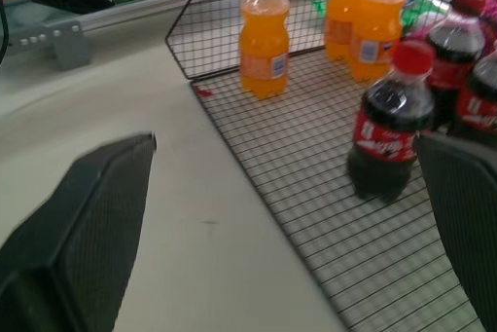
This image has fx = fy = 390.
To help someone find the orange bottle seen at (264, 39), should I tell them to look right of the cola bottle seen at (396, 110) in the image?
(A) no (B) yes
A
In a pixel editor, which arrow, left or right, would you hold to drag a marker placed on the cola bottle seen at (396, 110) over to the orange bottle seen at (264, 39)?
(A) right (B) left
B
